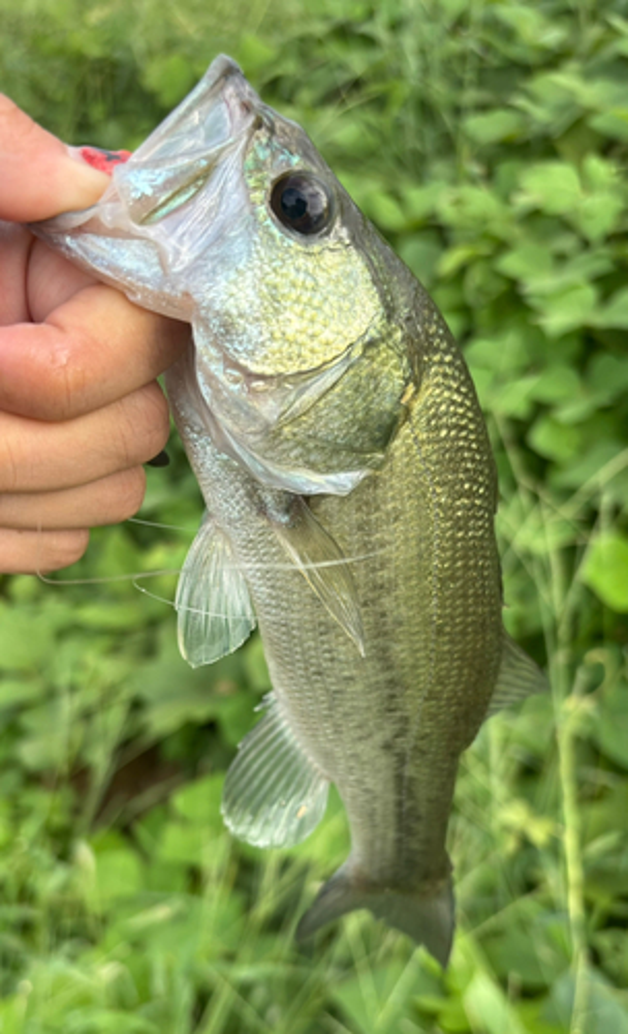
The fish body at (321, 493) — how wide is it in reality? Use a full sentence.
The breadth of the fish body at (321, 493) is about 2.1 in.
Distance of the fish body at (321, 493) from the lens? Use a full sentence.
The camera is separated from the fish body at (321, 493) by 8.1 in.
